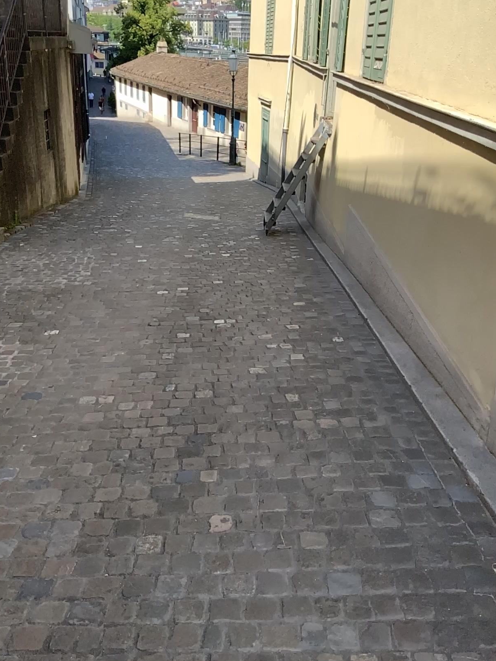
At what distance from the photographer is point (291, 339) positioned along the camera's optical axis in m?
4.32

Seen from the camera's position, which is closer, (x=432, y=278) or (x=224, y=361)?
(x=432, y=278)

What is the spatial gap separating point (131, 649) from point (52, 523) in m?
0.69

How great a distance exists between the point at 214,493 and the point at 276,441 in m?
0.50

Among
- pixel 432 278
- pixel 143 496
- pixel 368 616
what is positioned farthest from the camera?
pixel 432 278

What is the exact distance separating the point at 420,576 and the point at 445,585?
8 cm

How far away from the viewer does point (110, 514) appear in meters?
2.44

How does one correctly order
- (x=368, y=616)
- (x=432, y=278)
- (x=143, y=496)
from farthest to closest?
1. (x=432, y=278)
2. (x=143, y=496)
3. (x=368, y=616)

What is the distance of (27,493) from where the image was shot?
8.54ft

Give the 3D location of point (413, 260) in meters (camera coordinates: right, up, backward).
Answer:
(1.02, 0.43, -4.00)

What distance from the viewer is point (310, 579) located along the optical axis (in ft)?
6.86

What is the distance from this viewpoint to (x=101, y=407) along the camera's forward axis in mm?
3340

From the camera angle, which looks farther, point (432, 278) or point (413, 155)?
point (413, 155)

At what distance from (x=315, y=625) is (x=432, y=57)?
2.96 meters

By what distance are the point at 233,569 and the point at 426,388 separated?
170 cm

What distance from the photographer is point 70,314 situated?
15.9 ft

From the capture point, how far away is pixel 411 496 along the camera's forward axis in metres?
2.51

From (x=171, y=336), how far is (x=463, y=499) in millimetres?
2395

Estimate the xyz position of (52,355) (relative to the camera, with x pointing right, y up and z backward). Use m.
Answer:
(-1.21, -0.15, -4.07)

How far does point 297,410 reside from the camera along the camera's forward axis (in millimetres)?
3283

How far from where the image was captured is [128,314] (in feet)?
15.9

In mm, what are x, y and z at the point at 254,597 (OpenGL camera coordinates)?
(20, -808, -2021)

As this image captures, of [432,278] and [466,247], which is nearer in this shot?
[466,247]
